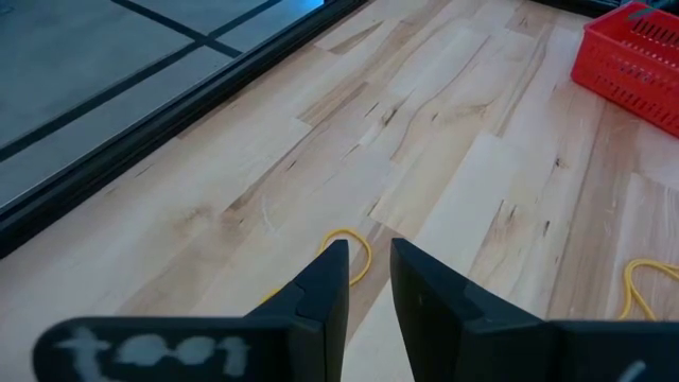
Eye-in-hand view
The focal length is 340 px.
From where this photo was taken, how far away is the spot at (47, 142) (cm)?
144.4

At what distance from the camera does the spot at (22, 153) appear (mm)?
1408

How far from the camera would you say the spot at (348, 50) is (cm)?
40.7

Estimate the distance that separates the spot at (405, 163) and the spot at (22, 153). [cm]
177.1

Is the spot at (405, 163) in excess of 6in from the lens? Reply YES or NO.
YES.

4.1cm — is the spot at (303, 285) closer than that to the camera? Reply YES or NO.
NO.

